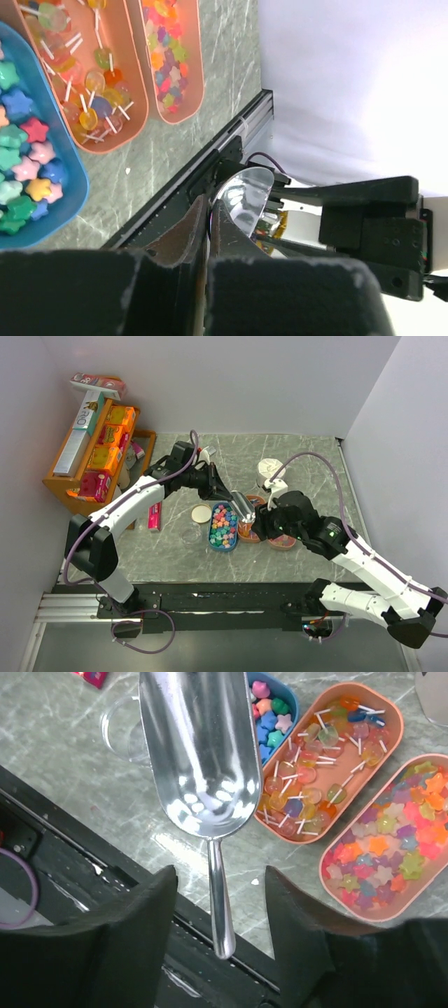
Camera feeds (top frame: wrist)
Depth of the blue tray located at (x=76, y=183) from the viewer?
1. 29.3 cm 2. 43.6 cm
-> 1
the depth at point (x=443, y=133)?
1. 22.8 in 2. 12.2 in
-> 1
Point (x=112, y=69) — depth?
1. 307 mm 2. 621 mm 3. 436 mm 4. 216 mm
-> 1
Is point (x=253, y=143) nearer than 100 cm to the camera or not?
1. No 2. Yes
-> 2
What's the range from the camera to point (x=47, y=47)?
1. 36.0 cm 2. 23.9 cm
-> 2
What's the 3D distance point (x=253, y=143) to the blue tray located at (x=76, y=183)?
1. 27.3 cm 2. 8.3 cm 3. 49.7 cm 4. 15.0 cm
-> 3
